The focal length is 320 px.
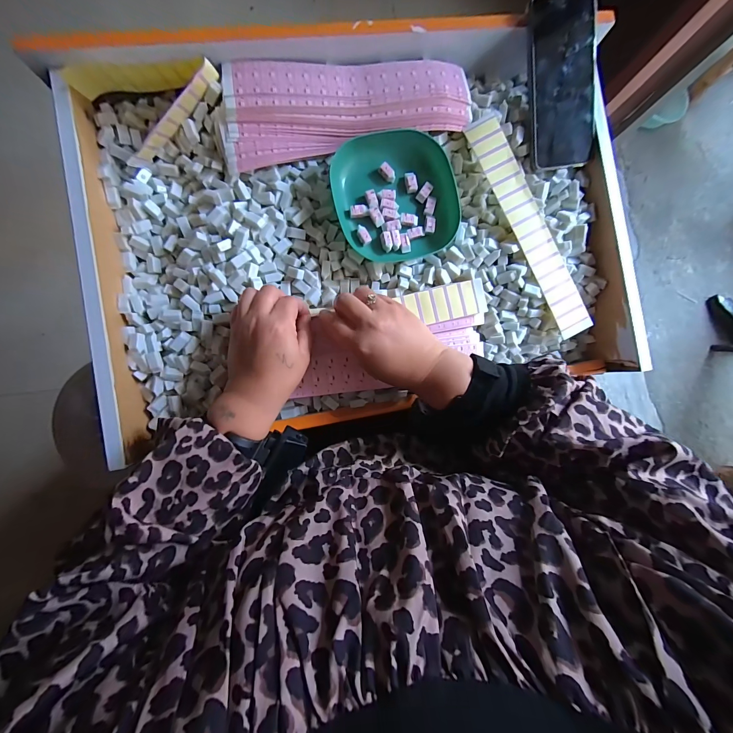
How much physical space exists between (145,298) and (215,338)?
82 mm

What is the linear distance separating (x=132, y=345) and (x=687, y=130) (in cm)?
178.3

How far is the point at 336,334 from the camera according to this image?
30.8 cm

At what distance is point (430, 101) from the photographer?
0.350 m

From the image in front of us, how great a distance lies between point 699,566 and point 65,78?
63.4 centimetres

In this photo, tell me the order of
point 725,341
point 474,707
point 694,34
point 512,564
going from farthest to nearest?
point 725,341 > point 694,34 > point 512,564 > point 474,707

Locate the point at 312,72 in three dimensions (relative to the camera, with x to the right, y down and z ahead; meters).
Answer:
(-0.058, -0.313, 0.339)

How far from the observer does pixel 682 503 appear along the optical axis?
20.4 centimetres

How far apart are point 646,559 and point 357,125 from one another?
1.462 feet

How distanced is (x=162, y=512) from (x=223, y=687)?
143 millimetres

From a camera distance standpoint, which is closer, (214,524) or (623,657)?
(623,657)

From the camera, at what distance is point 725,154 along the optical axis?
1.123 m

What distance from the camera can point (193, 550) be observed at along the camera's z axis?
25.5 centimetres

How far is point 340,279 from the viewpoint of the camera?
0.373m

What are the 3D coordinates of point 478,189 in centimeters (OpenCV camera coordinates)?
(13.7, -21.7, 38.9)

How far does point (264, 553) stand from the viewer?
0.710 feet

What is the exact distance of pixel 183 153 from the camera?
0.358 m

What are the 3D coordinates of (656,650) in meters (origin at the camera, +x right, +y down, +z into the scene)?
(0.128, 0.125, 0.140)

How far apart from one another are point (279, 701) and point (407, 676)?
0.194 feet

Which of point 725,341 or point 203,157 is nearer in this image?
point 203,157

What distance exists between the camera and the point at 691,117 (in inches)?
43.98

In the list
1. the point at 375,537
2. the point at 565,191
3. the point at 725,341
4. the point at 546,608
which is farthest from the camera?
the point at 725,341

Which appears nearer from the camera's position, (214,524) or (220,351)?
(214,524)
